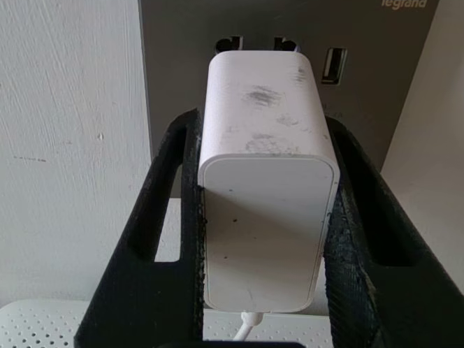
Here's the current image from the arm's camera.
The width across the adapter at pixel (267, 182) works out to 1.1 inches.
The distance separating the wall socket at pixel (190, 28) and the adapter at pixel (267, 182) is roughly 2.3 inches.
The longest visible dimension of the adapter at pixel (267, 182) is 2.8 inches.
